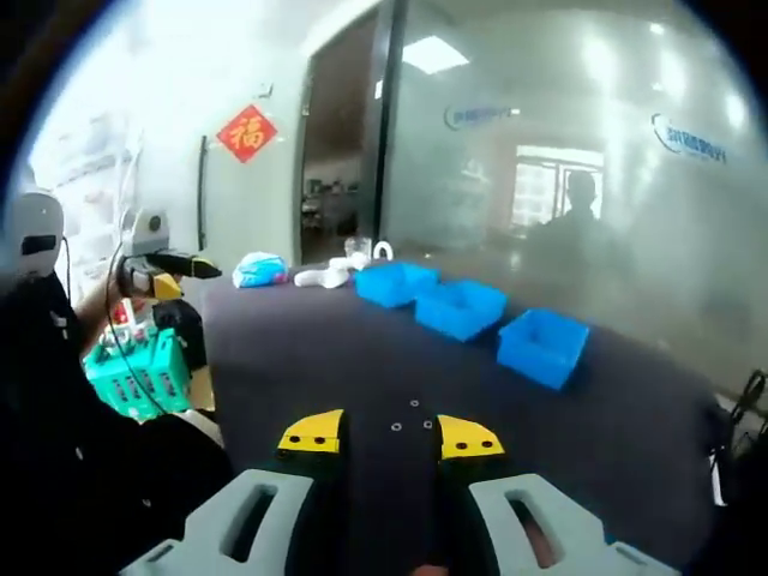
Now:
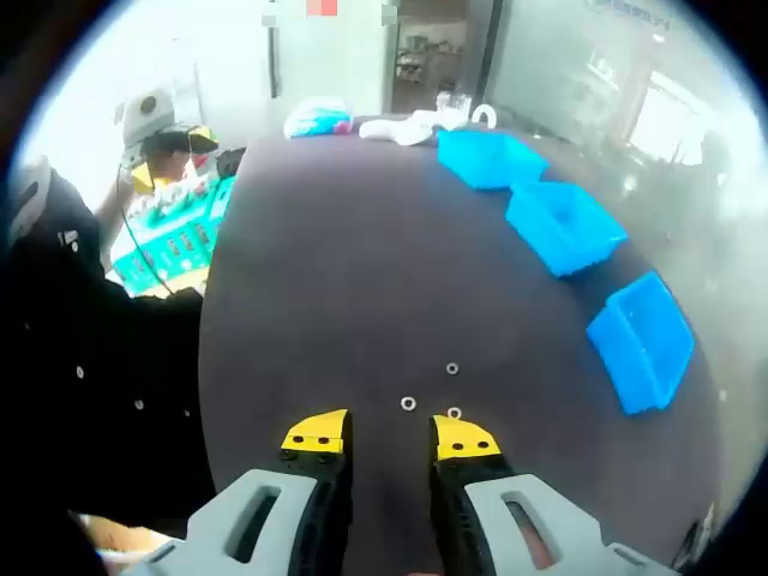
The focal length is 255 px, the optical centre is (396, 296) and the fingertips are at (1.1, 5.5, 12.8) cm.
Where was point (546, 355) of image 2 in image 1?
[472, 383]
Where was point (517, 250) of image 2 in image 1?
[431, 336]
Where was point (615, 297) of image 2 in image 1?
[504, 330]
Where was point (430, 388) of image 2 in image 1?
[405, 417]
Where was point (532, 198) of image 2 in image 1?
[433, 299]
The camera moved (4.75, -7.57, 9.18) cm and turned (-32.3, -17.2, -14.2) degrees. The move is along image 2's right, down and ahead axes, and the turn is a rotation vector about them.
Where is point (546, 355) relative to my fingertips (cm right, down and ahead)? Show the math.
Same point in image 1: (472, 383)
Lens distortion: large, but it has little effect on this depth
Without the rotation = (472, 383) rotated by (32.3, 17.2, 14.2) degrees = (552, 265)
Parallax in y = 265 - 355 = -90 px
Pixels from centre = 265 - 296 = -31 px
Depth = (focal length * move down - pixels from centre * move ahead) / parallax = (255 * (-7.57) - (-31) * 9.18) / (-90) = (-1930.35 - (-284.58)) / (-90) = -1645.77 / (-90) = 18.3 cm
Right of the camera: about 12.6 cm
Down from the camera: about 4.9 cm
Offset = (right, down, depth) - fingertips = (12.6, 4.9, 18.3) - (1.1, 5.5, 12.8) = (11.5, -0.6, 5.5) cm
Would the fingertips close on that exact spot? no
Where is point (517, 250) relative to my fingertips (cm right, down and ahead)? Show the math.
Same point in image 1: (431, 336)
Lens distortion: too large to triangulate
Depth by eye: about 26.6 cm
Right of the camera: about 13.9 cm
Down from the camera: about -5.3 cm
Offset = (right, down, depth) - fingertips = (13.9, -5.3, 26.6) - (1.1, 5.5, 12.8) = (12.8, -10.8, 13.8) cm
Would the fingertips close on that exact spot? no
